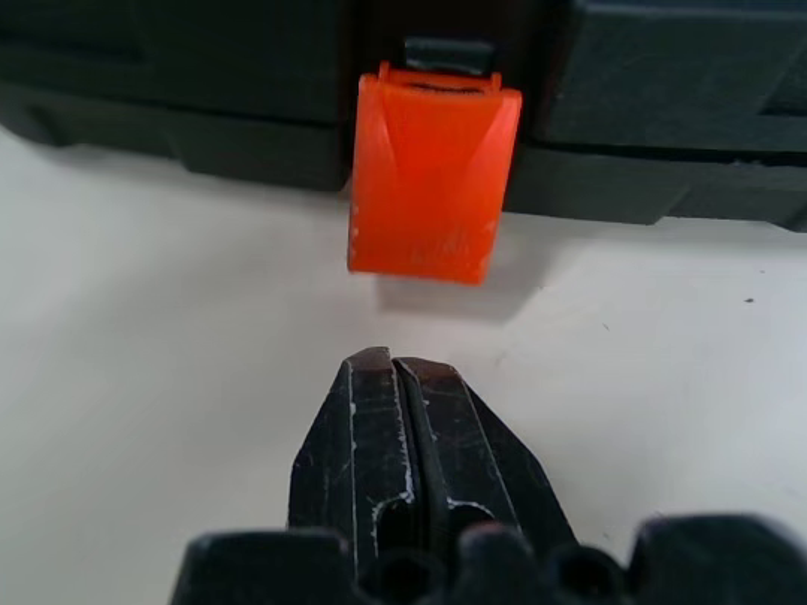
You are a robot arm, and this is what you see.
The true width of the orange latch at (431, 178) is 2.5 cm.
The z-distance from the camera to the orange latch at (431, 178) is 9.5 cm.
